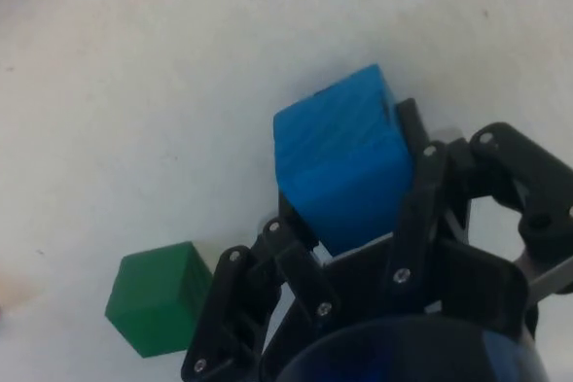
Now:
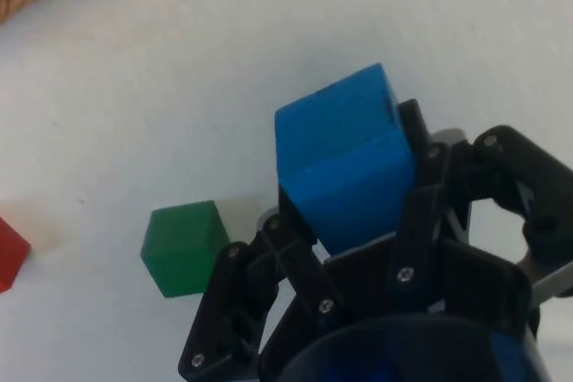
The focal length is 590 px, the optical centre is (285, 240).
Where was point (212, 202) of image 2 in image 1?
[190, 243]
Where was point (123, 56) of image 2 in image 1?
[55, 85]
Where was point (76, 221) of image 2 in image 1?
[39, 273]
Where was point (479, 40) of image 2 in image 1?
[492, 26]
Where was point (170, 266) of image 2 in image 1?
[143, 324]
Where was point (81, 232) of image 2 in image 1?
[47, 285]
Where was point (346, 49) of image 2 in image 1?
[325, 52]
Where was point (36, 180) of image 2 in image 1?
out of view
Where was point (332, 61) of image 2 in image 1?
[309, 69]
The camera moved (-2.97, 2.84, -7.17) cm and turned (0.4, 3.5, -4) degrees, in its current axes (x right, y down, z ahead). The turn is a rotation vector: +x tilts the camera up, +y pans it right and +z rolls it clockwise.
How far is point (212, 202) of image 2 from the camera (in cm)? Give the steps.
Same point in image 1: (190, 243)
Lens distortion: small
With the camera's turn undone = (190, 243) rotated by (-0.4, -3.5, 4) degrees = (153, 239)
Shift in x = 153 - 212 = -59 px
Pixels from centre = 153 - 285 = -132 px
Depth = (focal length · move right - pixels from centre · move ahead) / shift = (590 · (-2.97) - (-132) · (-7.17)) / (-59) = (-1752.3 - 946.44) / (-59) = -2698.74 / (-59) = 45.7 cm
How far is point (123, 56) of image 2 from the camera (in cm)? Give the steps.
Same point in image 1: (55, 85)
Lens distortion: small
With the camera's turn undone = (55, 85) rotated by (-0.4, -3.5, 4) degrees = (25, 68)
Shift in x = 25 - 123 = -98 px
Pixels from centre = 25 - 285 = -260 px
Depth = (focal length · move right - pixels from centre · move ahead) / shift = (590 · (-2.97) - (-260) · (-7.17)) / (-98) = (-1752.3 - 1864.2) / (-98) = -3616.5 / (-98) = 36.9 cm
